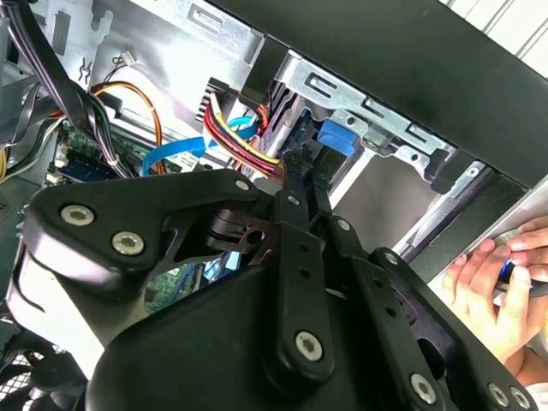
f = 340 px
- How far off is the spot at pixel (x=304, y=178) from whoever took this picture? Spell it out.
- One hundred fifty-two millimetres.
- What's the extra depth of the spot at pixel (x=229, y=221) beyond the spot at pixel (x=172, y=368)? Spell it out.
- Fifty-three millimetres.
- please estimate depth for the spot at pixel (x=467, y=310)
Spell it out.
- Three hundred ninety-five millimetres.
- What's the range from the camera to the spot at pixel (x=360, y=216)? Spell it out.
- Two hundred sixty-five millimetres.
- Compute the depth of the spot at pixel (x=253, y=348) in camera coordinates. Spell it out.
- Sixty-seven millimetres.
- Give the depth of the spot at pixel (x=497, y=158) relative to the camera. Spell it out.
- One hundred forty millimetres.
